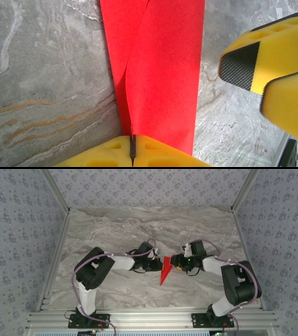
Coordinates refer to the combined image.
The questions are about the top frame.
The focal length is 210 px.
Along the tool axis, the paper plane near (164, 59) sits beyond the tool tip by 3.1 cm.
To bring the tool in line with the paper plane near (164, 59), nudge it right.
